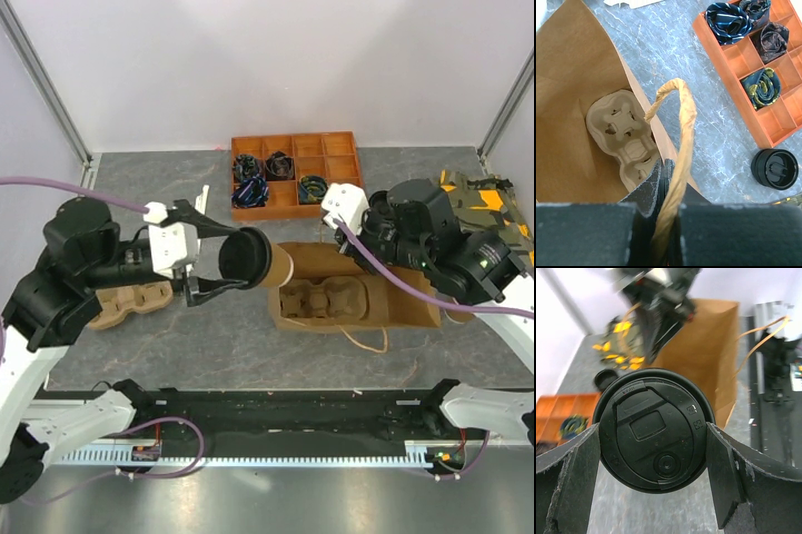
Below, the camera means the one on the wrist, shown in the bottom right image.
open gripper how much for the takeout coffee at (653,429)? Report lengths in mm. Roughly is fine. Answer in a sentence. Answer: A grasp on the takeout coffee at (653,429) requires a jaw opening of about 77 millimeters.
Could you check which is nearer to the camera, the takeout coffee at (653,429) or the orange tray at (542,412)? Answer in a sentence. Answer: Comparing the takeout coffee at (653,429) with the orange tray at (542,412), the nearer to the camera is the takeout coffee.
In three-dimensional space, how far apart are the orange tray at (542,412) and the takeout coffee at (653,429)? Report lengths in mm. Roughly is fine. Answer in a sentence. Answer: The straight-line distance between the orange tray at (542,412) and the takeout coffee at (653,429) is 762 millimeters.
